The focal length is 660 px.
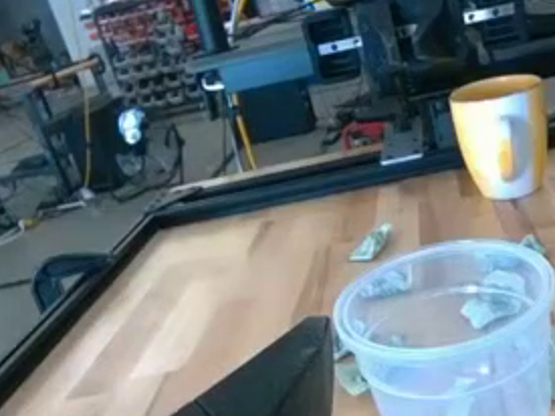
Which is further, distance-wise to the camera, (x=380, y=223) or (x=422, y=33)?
(x=422, y=33)

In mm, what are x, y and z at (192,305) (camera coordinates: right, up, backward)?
(-54, -65, -448)

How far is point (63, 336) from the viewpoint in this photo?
473mm

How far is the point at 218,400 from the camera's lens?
77mm

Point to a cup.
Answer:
(447, 354)

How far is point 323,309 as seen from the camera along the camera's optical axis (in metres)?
0.397

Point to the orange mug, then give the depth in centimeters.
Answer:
(503,134), 45.5 centimeters

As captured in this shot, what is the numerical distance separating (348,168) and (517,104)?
0.182 m

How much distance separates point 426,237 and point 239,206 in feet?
0.637

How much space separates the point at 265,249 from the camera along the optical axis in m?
0.490

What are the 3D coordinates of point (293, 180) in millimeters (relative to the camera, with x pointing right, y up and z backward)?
(17, 24, -599)

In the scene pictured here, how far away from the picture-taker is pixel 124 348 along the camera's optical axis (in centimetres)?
42.7

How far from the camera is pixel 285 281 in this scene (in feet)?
1.445

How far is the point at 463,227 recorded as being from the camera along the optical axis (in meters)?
0.432

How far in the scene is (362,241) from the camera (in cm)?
45.9

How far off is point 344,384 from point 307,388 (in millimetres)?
253

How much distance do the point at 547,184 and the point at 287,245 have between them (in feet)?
0.638
